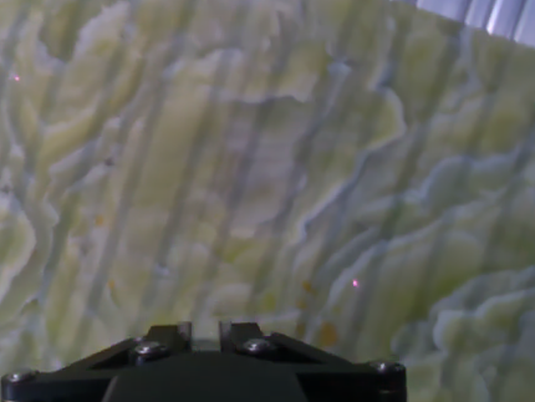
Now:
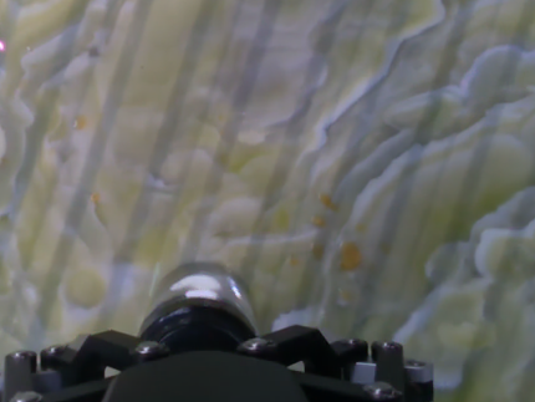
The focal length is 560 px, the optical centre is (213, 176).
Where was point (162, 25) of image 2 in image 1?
[166, 140]
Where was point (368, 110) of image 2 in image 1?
[342, 210]
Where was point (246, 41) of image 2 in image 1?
[238, 153]
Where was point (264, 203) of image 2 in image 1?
[254, 288]
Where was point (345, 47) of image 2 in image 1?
[321, 158]
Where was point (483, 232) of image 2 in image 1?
[440, 313]
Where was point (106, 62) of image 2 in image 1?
[119, 171]
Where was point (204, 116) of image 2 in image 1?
[203, 215]
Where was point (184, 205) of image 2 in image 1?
[186, 291]
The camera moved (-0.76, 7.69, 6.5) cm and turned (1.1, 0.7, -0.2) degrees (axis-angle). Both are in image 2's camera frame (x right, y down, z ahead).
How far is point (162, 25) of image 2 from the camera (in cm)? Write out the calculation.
Same point in image 1: (166, 140)
Lens distortion: small
Corrected for the turn = (166, 140) rotated by (-1.1, -0.7, 0.2) degrees = (159, 151)
Shift in y = 151 - 25 = 126 px
Pixels from centre = 151 - 176 = -25 px
Depth = (focal length * move down - pixels from centre * move ahead) / shift = (560 * 7.69 - (-25) * 6.5) / 126 = (4306.4 - (-162.5)) / 126 = 4468.9 / 126 = 35.5 cm
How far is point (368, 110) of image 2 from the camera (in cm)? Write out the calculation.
Same point in image 1: (342, 210)
Lens distortion: small
Corrected for the turn = (342, 210) rotated by (-1.1, -0.7, 0.2) degrees = (335, 221)
Shift in y = 221 - 110 = 111 px
Pixels from centre = 221 - 176 = 45 px
Depth = (focal length * move down - pixels from centre * move ahead) / shift = (560 * 7.69 - 45 * 6.5) / 111 = (4306.4 - 292.5) / 111 = 4013.9 / 111 = 36.2 cm
